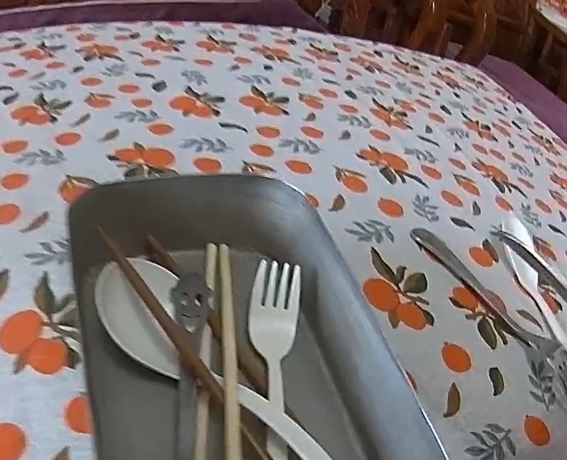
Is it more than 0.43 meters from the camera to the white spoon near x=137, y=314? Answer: no
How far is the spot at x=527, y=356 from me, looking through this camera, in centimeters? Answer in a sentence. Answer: The depth of the spot at x=527, y=356 is 29.9 centimeters.
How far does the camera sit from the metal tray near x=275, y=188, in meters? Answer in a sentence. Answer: Seen from the camera, the metal tray near x=275, y=188 lies at a depth of 0.271 meters.
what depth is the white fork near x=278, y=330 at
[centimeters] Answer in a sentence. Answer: The white fork near x=278, y=330 sits 24.4 centimeters from the camera.
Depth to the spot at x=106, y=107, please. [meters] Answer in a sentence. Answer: The spot at x=106, y=107 is at a depth of 0.414 meters.
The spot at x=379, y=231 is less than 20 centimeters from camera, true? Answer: no
